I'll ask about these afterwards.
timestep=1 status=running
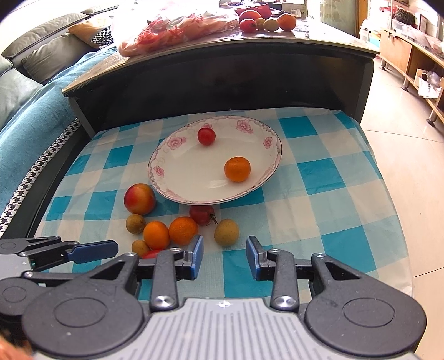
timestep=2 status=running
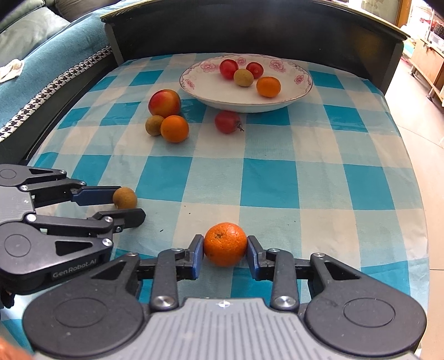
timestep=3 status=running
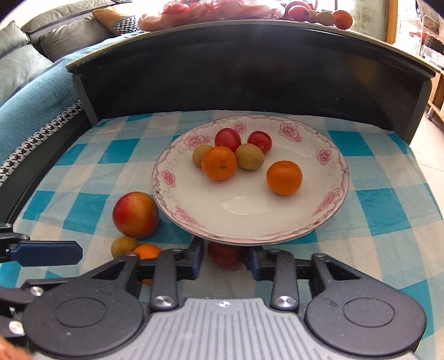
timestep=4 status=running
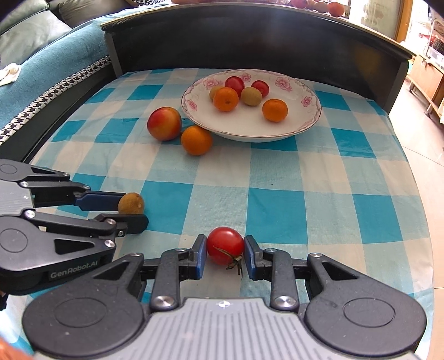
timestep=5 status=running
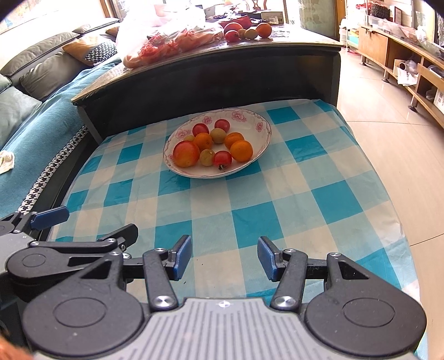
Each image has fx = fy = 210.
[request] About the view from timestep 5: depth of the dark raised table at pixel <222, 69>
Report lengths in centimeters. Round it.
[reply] 36 centimetres
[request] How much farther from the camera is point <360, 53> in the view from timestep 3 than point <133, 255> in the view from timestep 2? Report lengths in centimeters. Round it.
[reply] 9 centimetres
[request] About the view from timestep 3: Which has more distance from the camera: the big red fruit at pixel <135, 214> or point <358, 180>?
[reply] Point <358, 180>
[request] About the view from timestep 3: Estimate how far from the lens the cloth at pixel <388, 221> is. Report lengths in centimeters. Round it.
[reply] 16 centimetres
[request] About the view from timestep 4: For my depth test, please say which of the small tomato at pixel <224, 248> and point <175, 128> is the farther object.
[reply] Point <175, 128>
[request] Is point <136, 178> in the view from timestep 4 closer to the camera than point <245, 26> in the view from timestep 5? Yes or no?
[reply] Yes
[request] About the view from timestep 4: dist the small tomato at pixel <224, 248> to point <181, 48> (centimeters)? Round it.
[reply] 39 centimetres
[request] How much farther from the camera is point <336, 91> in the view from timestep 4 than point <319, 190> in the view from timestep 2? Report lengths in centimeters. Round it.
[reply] 12 centimetres
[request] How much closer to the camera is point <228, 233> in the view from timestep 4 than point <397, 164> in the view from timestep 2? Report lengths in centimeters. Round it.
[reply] 5 centimetres
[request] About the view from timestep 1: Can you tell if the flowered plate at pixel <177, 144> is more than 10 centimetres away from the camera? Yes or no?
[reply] Yes
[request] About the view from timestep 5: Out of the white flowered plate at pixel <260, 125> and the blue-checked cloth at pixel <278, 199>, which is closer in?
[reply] The blue-checked cloth
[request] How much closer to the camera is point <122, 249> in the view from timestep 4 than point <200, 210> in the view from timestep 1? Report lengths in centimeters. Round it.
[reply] 7 centimetres
